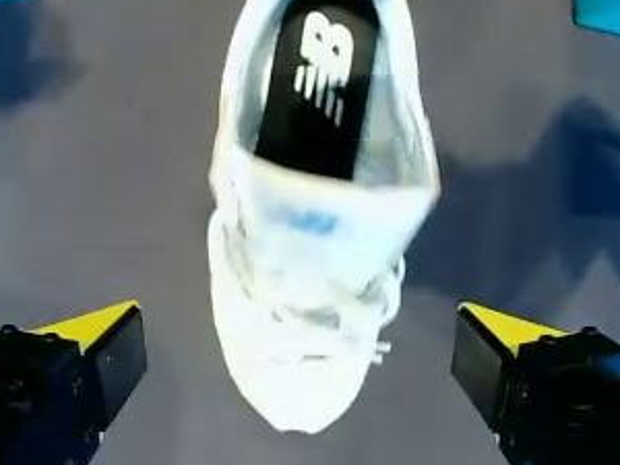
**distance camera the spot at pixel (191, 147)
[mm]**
The estimated depth of the spot at pixel (191, 147) from the camera is 273 mm.

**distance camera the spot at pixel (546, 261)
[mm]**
The estimated depth of the spot at pixel (546, 261) from the camera is 295 mm.

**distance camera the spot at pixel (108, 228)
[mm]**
The estimated depth of the spot at pixel (108, 228) from the camera is 284 mm.

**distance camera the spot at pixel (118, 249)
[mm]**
The estimated depth of the spot at pixel (118, 249) from the camera is 288 mm.

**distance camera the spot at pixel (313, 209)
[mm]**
The estimated depth of the spot at pixel (313, 209) from the camera is 145 mm.

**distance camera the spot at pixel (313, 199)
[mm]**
The estimated depth of the spot at pixel (313, 199) from the camera is 142 mm.

